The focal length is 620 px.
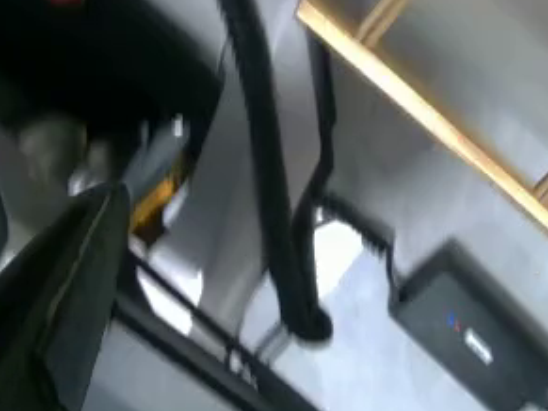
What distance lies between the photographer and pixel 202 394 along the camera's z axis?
0.881ft

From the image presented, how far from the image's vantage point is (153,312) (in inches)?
10.96

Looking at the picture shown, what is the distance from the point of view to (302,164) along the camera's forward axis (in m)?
0.462

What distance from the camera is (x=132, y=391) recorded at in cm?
27.4

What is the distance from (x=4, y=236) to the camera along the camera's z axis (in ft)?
0.853
